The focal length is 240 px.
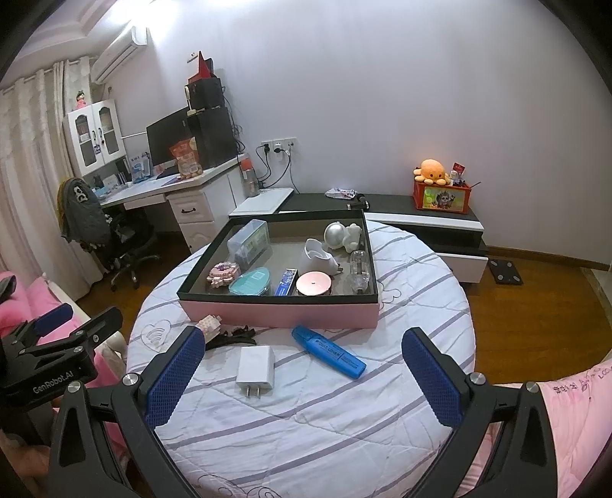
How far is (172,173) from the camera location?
1486 millimetres

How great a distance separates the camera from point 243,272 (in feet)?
1.371

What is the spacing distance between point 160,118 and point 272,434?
221.6 centimetres

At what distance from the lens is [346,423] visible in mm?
194

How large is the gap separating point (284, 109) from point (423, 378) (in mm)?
1546

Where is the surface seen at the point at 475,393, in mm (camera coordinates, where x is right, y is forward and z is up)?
(58, 54, -44)

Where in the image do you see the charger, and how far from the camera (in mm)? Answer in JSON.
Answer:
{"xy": [255, 366], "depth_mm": 247}

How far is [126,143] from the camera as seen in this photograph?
168.6cm

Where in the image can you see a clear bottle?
(360, 271)

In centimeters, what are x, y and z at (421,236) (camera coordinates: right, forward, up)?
(62.9, 112.2, 13.8)

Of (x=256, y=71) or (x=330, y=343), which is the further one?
(x=256, y=71)

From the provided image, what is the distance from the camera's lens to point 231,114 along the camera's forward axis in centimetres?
133.0

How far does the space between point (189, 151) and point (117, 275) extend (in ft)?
4.703

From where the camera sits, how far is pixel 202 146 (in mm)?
1177

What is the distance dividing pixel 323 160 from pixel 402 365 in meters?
1.391

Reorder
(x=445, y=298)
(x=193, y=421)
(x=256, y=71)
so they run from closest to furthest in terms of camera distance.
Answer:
(x=193, y=421), (x=445, y=298), (x=256, y=71)

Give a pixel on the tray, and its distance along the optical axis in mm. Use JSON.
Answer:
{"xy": [279, 309], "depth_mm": 290}

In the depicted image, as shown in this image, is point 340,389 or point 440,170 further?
point 440,170

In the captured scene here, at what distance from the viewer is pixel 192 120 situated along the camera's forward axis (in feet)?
3.553

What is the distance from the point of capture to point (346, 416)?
20.0 centimetres
